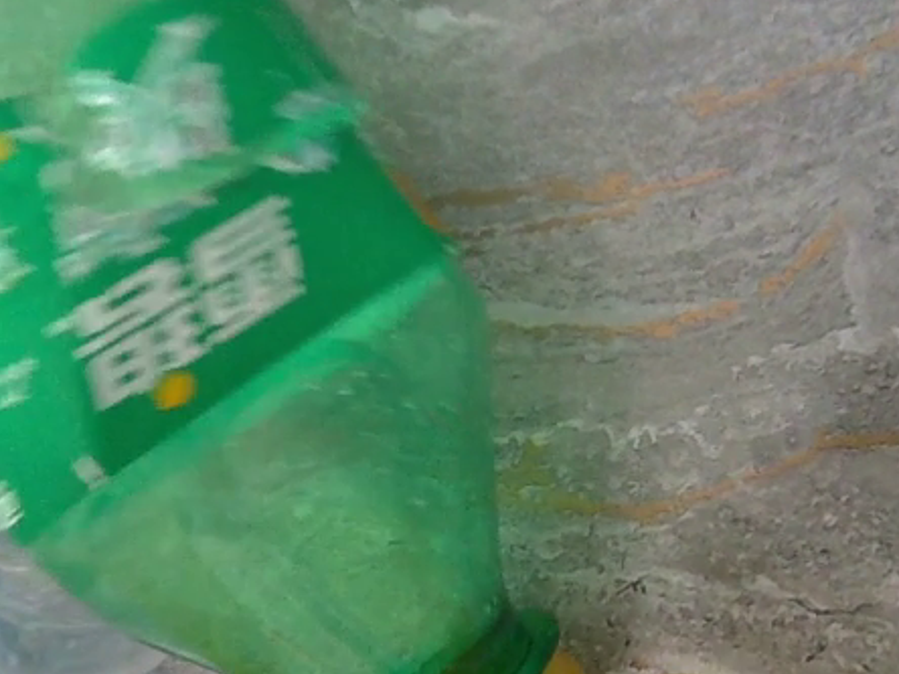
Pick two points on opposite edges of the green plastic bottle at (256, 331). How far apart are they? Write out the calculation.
Actual size ≈ 4.9 cm
Opposite edges: (4, 529), (414, 209)
Apparent size = √((414 - 4)² + (529 - 209)²) = 520 px
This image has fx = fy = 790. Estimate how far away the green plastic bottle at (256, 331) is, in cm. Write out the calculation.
Distance = focal length · actual size / apparent size = 790 · 4.9 / 520 = 7.4 cm
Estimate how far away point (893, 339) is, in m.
0.092
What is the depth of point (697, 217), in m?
0.102
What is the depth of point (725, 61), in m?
0.099
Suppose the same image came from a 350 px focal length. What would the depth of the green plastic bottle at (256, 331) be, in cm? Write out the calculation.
Distance = focal length · actual size / apparent size = 350 · 4.9 / 520 = 3.3 cm
